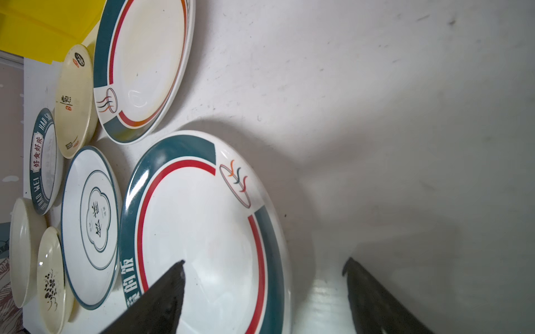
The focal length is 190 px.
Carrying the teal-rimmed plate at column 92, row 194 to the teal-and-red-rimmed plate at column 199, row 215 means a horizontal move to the right in the frame.
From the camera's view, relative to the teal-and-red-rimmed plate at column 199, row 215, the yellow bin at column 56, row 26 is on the left.
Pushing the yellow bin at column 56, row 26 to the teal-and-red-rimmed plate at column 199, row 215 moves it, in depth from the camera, closer
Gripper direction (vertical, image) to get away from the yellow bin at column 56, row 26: down.
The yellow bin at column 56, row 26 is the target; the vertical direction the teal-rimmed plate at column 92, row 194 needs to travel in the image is up.
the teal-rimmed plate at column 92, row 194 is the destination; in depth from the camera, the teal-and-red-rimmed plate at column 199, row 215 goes farther
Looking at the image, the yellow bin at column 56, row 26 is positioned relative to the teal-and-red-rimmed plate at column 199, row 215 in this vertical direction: up.
